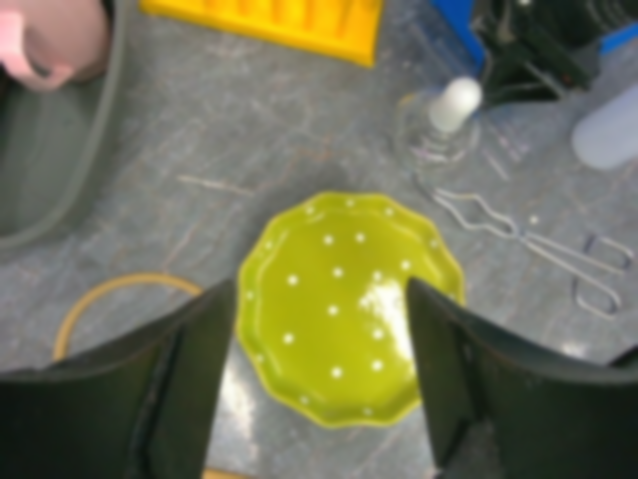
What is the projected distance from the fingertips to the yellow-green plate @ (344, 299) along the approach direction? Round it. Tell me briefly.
About 10 centimeters, forward only.
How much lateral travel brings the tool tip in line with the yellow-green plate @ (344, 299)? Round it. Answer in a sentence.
That's 2 centimeters to the right.
